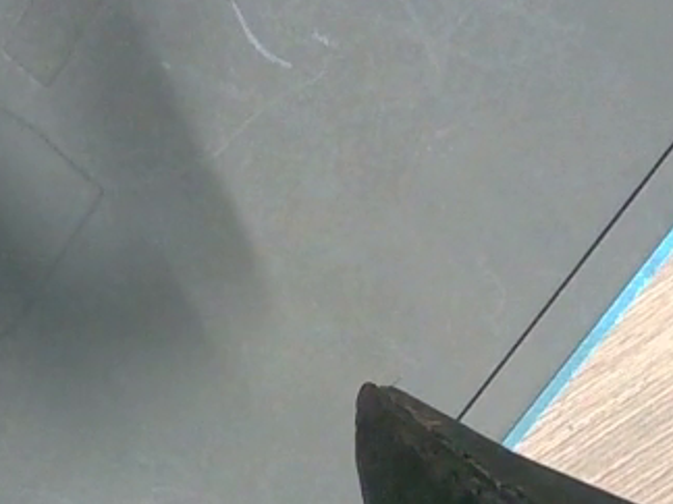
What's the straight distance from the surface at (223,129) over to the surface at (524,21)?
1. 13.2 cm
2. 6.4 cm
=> 2.
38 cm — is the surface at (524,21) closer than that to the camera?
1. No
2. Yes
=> 2.
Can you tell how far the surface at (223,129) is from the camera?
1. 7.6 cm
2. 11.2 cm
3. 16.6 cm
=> 3.
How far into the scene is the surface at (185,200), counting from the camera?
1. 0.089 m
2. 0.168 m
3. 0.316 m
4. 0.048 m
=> 2.
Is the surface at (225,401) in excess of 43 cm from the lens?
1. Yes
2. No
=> 2.
